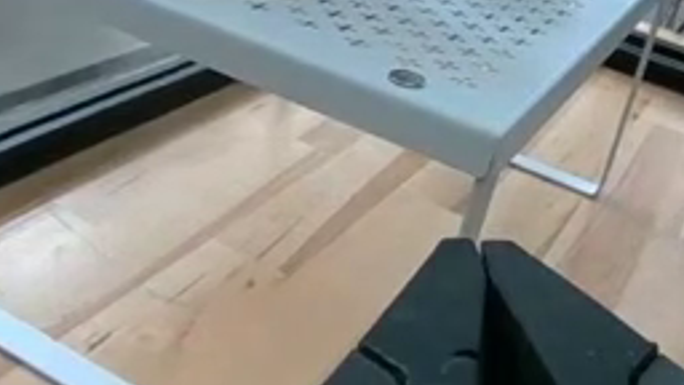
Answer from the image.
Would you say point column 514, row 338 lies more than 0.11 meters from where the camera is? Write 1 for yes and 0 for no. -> 0
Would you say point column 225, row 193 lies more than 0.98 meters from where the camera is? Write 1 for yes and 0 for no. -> 0
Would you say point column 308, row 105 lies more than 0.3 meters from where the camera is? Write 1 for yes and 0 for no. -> 0
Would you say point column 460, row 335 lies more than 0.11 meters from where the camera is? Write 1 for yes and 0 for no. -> 0
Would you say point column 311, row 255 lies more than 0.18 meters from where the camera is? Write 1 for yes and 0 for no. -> 1
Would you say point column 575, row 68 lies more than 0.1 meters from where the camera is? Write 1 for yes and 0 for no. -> 1
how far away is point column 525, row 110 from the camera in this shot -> 0.219 meters.
